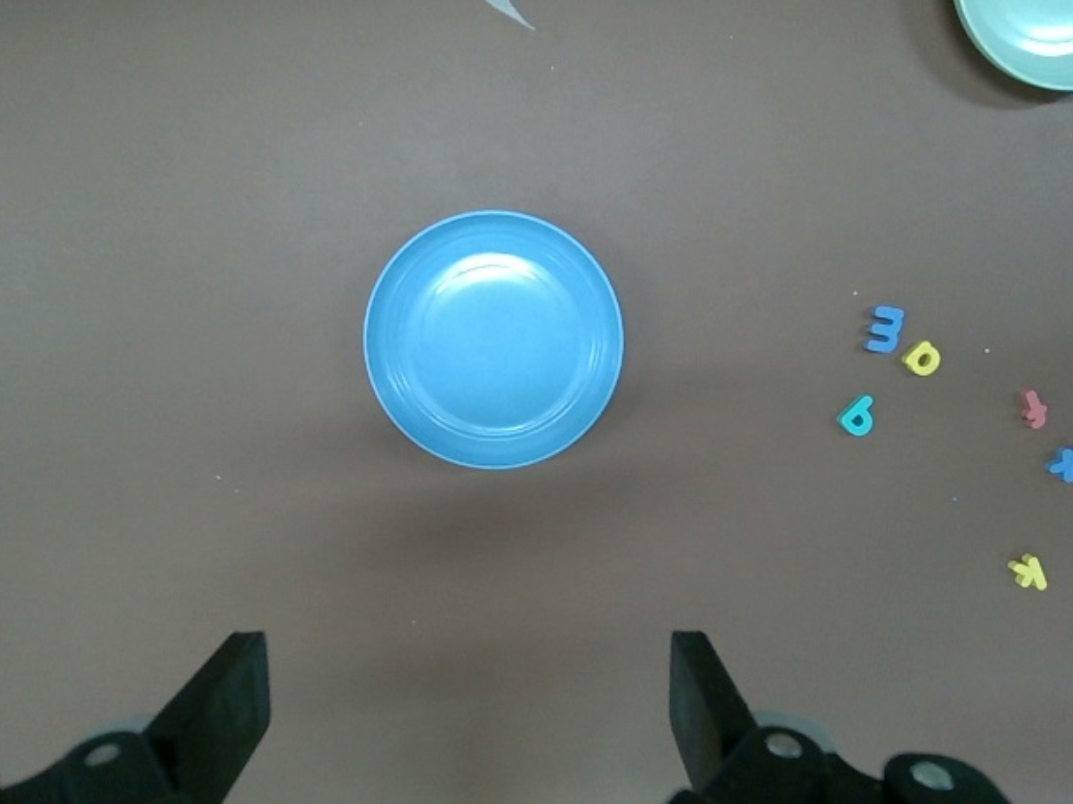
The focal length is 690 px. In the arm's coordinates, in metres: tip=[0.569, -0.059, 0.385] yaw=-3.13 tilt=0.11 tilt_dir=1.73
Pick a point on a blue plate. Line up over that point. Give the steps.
Blue plate: at (492, 320)
Spot straight below the gripper: (493, 373)
Error right in the image ≈ 0.000 m
Error up in the image ≈ 0.042 m
Image right, in the arm's axes = (cos(yaw), sin(yaw)) = (cos(-3.13), sin(-3.13)) = (-1.000, -0.012)
Image up, in the arm's axes = (-sin(yaw), cos(yaw)) = (0.012, -1.000)
Move = error right × image right + error up × image up = 0.000 × (-1.000, -0.012) + 0.042 × (0.012, -1.000) = (0.001, -0.042) m
Goal = tip + move = (0.569, -0.059) + (0.001, -0.042) = (0.570, -0.101) m
Length of the move = √(0.001² + (-0.042)²) = 0.042 m
Lined up before moving (within 0.02 m)? 0.042 ≥ 0.02, so no
